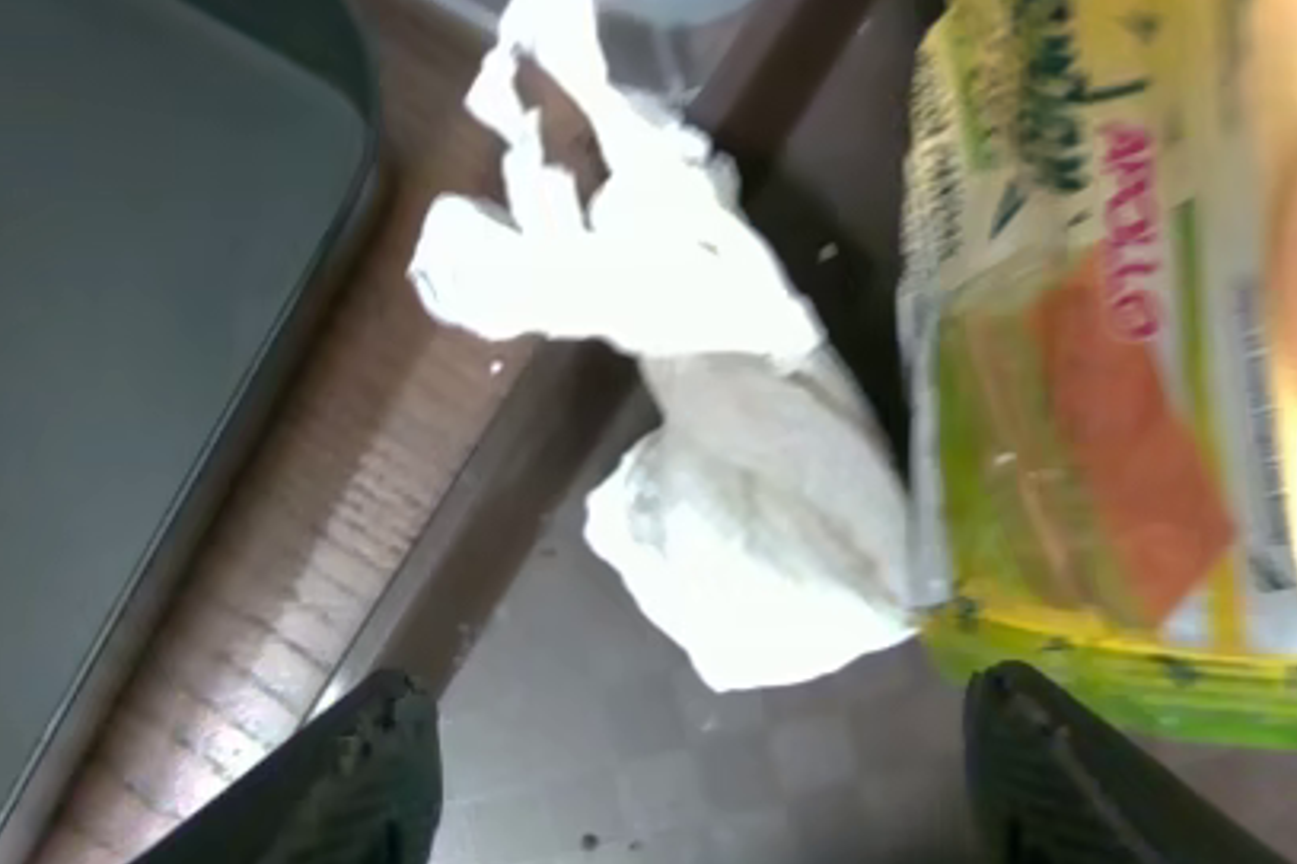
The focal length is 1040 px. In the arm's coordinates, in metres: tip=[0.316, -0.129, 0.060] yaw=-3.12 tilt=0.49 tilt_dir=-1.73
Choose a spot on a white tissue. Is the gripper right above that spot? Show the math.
White tissue: at (744, 514)
Going straight down, the gripper lands at: (654, 612)
Offset right in the picture ≈ 0.011 m
Offset up in the picture ≈ 0.014 m
Picture right, in the arm's axes = (cos(yaw), sin(yaw)) = (cos(-3.12), sin(-3.12)) = (-1.000, -0.022)
Picture up, in the arm's axes = (-sin(yaw), cos(yaw)) = (0.022, -1.000)
Move = offset right × picture right + offset up × picture up = 0.011 × (-1.000, -0.022) + 0.014 × (0.022, -1.000) = (-0.011, -0.014) m
Goal = tip + move = (0.316, -0.129) + (-0.011, -0.014) = (0.305, -0.143) m
Distance to move = √((-0.011)² + (-0.014)²) = 0.018 m
Lined up (within 0.02 m)? 0.018 < 0.02, so yes
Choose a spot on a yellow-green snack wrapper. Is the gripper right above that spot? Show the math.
Yellow-green snack wrapper: at (1085, 196)
Going straight down, the gripper lands at: (654, 612)
Offset right in the picture ≈ 0.056 m
Offset up in the picture ≈ 0.057 m
Picture right, in the arm's axes = (cos(yaw), sin(yaw)) = (cos(-3.12), sin(-3.12)) = (-1.000, -0.022)
Picture up, in the arm's axes = (-sin(yaw), cos(yaw)) = (0.022, -1.000)
Move = offset right × picture right + offset up × picture up = 0.056 × (-1.000, -0.022) + 0.057 × (0.022, -1.000) = (-0.055, -0.058) m
Goal = tip + move = (0.316, -0.129) + (-0.055, -0.058) = (0.261, -0.187) m
Distance to move = √((-0.055)² + (-0.058)²) = 0.080 m
Lined up (within 0.02 m)? 0.080 ≥ 0.02, so no
